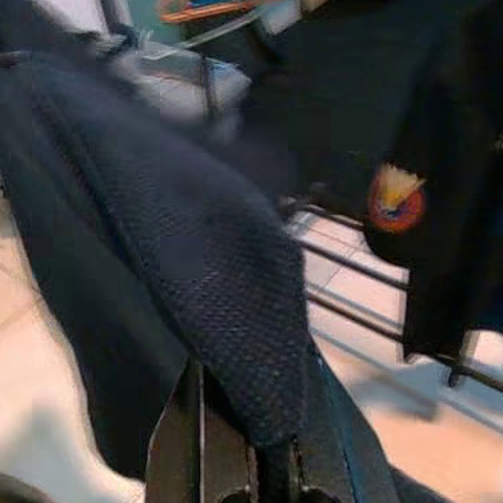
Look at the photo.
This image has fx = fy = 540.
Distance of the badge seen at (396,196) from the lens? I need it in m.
It's about 0.553 m away.
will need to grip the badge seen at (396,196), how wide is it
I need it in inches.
Approximately 2.3 in.
